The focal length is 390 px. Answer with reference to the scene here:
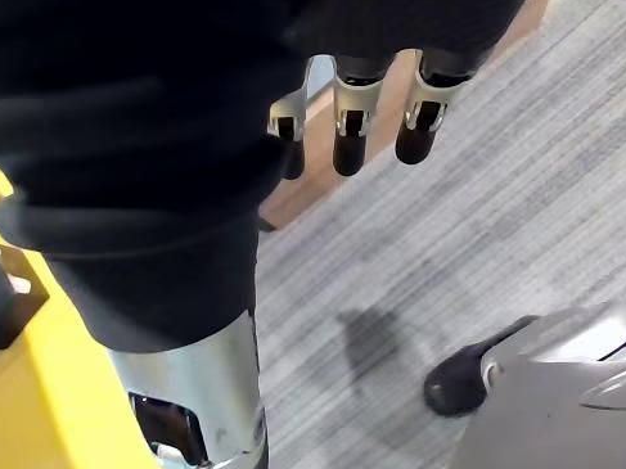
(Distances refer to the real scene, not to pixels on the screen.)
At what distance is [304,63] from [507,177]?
0.593 m

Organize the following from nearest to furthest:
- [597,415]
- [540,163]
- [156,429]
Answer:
1. [156,429]
2. [597,415]
3. [540,163]

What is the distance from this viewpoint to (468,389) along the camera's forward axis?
0.527m

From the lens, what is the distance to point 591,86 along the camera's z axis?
1.898 ft

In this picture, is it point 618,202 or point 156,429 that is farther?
point 618,202

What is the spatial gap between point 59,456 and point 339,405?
14.81 inches

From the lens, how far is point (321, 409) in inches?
23.18

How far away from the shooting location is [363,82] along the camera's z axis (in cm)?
13.8

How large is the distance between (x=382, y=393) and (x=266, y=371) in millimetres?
188

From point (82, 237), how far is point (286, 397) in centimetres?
61.9

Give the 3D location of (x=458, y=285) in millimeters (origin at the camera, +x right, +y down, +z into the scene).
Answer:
(207, 74, 569)

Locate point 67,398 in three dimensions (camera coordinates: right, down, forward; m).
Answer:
(-0.309, 0.207, 0.466)

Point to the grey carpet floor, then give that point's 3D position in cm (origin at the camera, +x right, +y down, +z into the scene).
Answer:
(558,166), at (33.8, -9.3, 56.7)

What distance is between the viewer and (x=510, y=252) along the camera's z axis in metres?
0.558

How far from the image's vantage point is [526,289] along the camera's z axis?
0.542m

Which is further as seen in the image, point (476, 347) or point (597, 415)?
point (476, 347)

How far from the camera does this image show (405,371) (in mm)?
565

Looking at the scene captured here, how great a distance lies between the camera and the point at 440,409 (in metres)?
0.533
